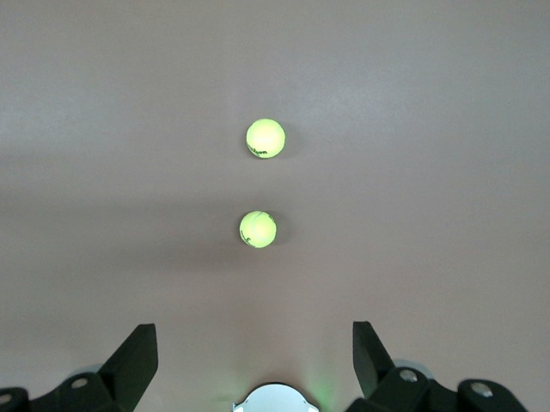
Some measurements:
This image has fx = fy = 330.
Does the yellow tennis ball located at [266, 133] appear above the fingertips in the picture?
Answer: Yes.
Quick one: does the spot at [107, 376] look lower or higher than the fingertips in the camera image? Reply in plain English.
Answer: In the camera image, the spot at [107, 376] appears lower than the fingertips.
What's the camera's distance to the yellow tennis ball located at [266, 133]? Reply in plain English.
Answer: The camera is 56.2 cm from the yellow tennis ball located at [266, 133].
